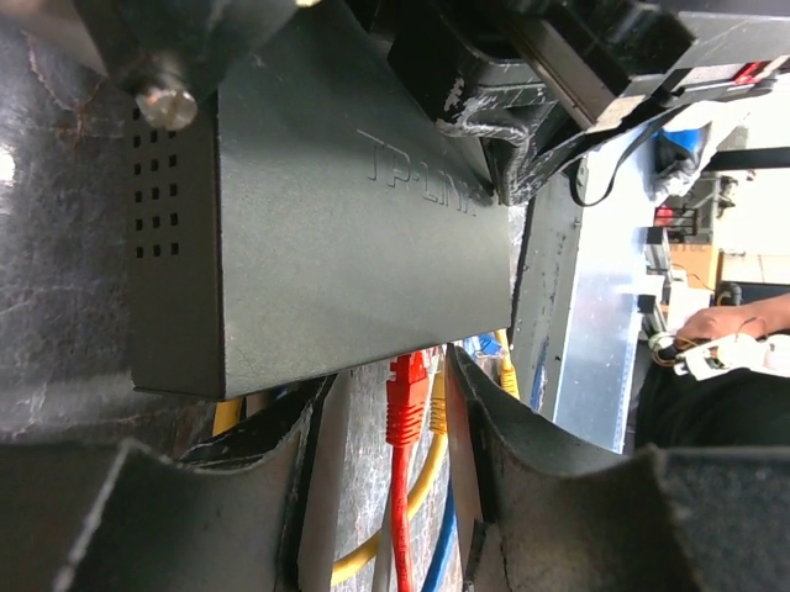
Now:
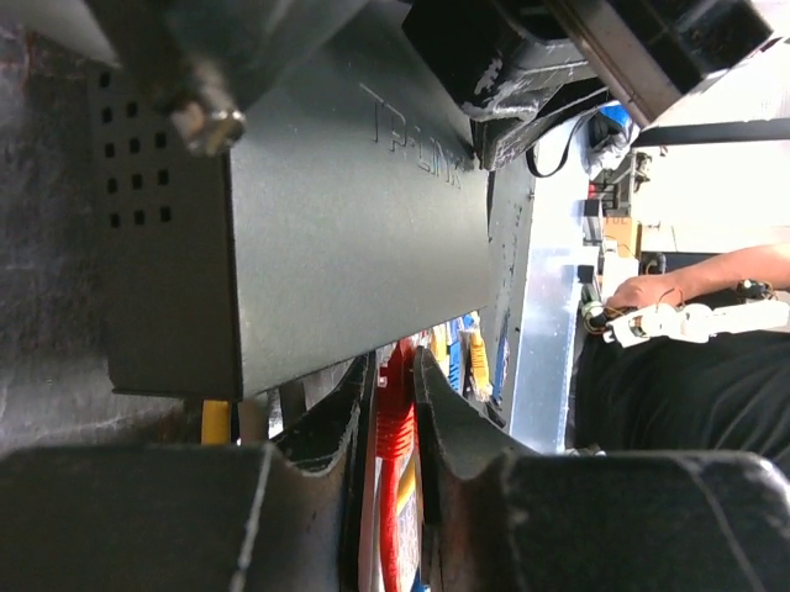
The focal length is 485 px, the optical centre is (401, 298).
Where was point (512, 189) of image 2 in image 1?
[555, 217]
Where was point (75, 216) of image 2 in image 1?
[110, 247]
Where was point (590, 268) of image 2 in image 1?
[651, 297]
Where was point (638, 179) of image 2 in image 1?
[722, 204]
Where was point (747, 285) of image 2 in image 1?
out of view
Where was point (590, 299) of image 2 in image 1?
[654, 329]
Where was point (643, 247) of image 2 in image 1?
[725, 276]
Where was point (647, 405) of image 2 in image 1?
[714, 446]
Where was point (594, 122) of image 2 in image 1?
[660, 148]
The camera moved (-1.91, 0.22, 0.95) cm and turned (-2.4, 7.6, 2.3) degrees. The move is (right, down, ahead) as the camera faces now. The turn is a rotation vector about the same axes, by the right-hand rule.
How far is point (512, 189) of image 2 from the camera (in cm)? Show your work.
In image 1: (555, 217)
Lens distortion: small
Corrected for the turn = (555, 217) rotated by (2.4, -7.6, -2.3) degrees = (484, 194)
Shift in x = 484 - 512 = -28 px
Pixels from centre = 484 - 401 = 83 px
Depth = (focal length * move right - pixels from centre * move ahead) / shift = (485 * (-1.91) - 83 * 0.95) / (-28) = (-926.35 - 78.85) / (-28) = -1005.2 / (-28) = 35.9 cm
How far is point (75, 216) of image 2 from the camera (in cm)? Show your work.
In image 1: (110, 247)
Lens distortion: small
Corrected for the turn = (110, 247) rotated by (2.4, -7.6, -2.3) degrees = (10, 235)
Shift in x = 10 - 75 = -65 px
Pixels from centre = 10 - 401 = -391 px
Depth = (focal length * move right - pixels from centre * move ahead) / shift = (485 * (-1.91) - (-391) * 0.95) / (-65) = (-926.35 - (-371.45)) / (-65) = -554.9 / (-65) = 8.5 cm
